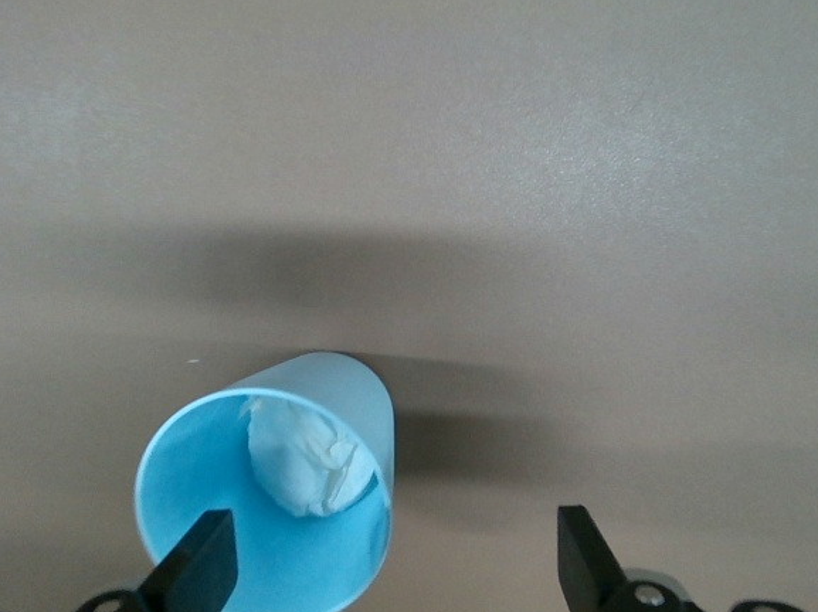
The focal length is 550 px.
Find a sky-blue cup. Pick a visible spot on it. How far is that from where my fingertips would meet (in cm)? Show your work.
Where the fingertips would meet: pixel (398, 514), depth ~ 16.4 cm
Sky-blue cup: pixel (306, 567), depth ~ 18.8 cm
Forward = object depth - fingertip depth = 18.8 - 16.4 = 2.4 cm
Right of the fingertips ~ -3.3 cm
Down from the fingertips ~ 2.7 cm
Distance = sqrt(forward**2 + right**2 + down**2) = sqrt(2.4**2 + (-3.3)**2 + 2.7**2) = 4.9 cm
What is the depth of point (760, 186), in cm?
21.1
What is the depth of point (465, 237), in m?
0.222
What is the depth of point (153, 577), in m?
0.115
